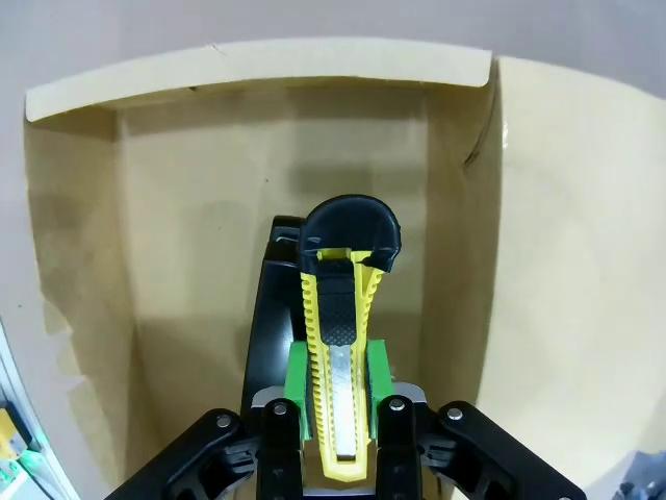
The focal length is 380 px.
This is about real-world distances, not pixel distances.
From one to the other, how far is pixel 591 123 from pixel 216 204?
0.186 m

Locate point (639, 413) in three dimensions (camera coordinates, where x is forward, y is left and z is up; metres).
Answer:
(0.165, -0.190, -0.097)

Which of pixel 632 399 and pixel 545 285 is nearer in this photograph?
pixel 545 285

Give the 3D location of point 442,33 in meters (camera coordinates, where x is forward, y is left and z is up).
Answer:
(0.183, -0.061, 0.127)

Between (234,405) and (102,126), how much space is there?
18.8 cm

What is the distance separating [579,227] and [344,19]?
0.158 meters

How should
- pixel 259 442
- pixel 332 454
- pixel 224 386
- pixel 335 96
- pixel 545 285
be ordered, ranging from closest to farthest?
1. pixel 259 442
2. pixel 545 285
3. pixel 332 454
4. pixel 335 96
5. pixel 224 386

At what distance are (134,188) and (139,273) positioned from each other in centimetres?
5.1

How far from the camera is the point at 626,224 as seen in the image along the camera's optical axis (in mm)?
127

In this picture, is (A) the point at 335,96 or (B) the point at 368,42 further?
(A) the point at 335,96

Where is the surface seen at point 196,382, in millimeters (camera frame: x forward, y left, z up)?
(226, 90, -81)

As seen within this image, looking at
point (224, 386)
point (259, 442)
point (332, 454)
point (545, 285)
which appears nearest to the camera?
point (259, 442)

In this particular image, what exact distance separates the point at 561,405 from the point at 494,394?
0.144 feet

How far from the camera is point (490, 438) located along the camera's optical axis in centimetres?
9.7

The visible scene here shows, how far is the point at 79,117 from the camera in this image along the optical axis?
0.473ft

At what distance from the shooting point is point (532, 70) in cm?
11.0

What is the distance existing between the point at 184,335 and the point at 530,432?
0.201 m

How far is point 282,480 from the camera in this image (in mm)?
86

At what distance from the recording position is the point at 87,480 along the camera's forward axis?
144 millimetres

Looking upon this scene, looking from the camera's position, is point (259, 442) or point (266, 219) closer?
point (259, 442)

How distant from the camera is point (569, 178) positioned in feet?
0.394

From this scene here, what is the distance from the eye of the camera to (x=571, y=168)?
119 millimetres

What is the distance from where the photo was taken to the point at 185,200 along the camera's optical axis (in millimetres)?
199
